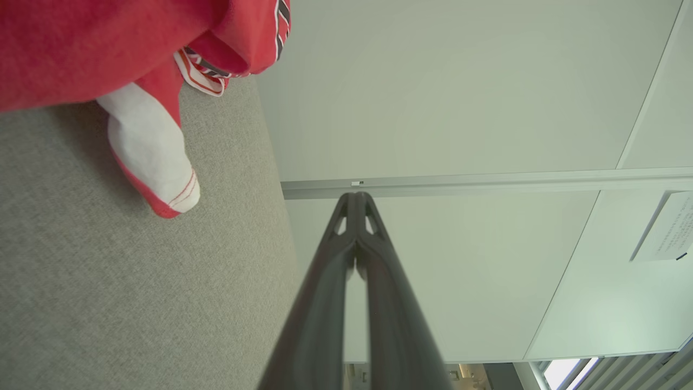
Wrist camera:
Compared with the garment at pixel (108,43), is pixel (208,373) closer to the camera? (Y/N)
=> N.
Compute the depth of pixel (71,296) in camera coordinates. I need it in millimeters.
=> Its depth is about 126 mm.
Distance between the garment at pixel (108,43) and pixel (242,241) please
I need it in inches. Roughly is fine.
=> Best guess: 9 in.
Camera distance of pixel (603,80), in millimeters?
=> It's 597 mm away.
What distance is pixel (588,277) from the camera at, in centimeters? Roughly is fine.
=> Approximately 88 cm.
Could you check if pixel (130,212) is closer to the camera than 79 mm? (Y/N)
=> N.
